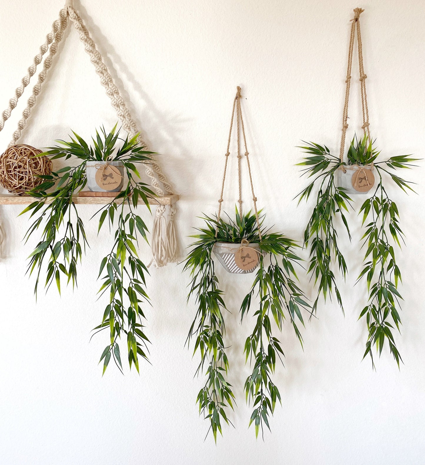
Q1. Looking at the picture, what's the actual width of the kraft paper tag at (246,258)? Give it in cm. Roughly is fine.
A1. 5

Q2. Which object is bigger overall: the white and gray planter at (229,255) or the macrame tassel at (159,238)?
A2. macrame tassel

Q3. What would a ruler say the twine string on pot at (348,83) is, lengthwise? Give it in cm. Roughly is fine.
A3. 35

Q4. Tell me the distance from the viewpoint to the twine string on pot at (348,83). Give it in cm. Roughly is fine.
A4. 97

